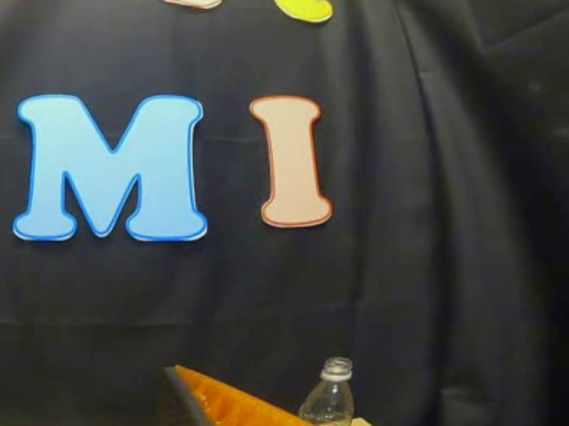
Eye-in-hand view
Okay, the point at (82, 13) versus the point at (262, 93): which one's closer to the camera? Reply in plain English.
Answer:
Of the point at (262, 93) and the point at (82, 13), the one nearer the lens is the point at (82, 13).
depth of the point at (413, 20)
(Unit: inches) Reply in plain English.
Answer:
The point at (413, 20) has a depth from the camera of 40.5 inches.
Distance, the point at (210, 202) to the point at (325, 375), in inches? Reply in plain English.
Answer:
The point at (210, 202) and the point at (325, 375) sit about 18.7 inches from each other.
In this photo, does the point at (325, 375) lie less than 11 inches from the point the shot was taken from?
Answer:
No
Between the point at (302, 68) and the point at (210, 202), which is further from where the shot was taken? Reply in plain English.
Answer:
Depth comparison of the point at (210, 202) and the point at (302, 68): the farther is the point at (302, 68).
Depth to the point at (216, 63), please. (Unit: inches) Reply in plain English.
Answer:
Relative to the camera, the point at (216, 63) sits at a depth of 34.9 inches.
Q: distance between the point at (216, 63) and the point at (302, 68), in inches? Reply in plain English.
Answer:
The point at (216, 63) and the point at (302, 68) are 7.9 inches apart.
